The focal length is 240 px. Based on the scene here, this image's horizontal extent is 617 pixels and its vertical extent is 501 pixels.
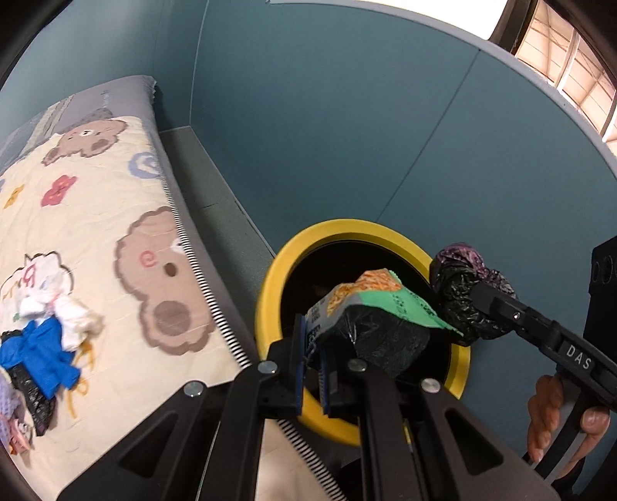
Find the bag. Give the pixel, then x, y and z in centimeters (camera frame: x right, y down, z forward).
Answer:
(466,292), at (10.9, 2.1, 13.6)

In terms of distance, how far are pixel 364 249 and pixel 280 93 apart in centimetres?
53.9

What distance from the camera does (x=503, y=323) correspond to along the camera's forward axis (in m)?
0.117

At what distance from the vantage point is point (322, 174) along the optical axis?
55.5 cm

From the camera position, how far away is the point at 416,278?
0.321 metres

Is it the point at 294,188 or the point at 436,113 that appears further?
the point at 294,188

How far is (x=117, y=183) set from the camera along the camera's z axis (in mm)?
260

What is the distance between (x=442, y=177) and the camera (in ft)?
1.081

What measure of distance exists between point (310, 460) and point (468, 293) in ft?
0.606

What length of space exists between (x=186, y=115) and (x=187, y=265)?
1587 millimetres

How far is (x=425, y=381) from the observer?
0.067 m

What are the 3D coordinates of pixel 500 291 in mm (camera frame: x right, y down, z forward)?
(131, 20, 121)

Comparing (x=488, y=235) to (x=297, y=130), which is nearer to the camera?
(x=488, y=235)

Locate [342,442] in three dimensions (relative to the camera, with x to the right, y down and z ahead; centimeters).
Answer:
(2.8, 14.9, 15.2)

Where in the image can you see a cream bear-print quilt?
(96, 231)

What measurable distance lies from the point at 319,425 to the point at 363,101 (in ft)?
1.679

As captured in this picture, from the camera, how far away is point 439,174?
33.2cm

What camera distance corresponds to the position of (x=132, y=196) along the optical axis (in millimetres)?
259

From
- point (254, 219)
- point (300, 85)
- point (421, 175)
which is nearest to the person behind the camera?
point (421, 175)
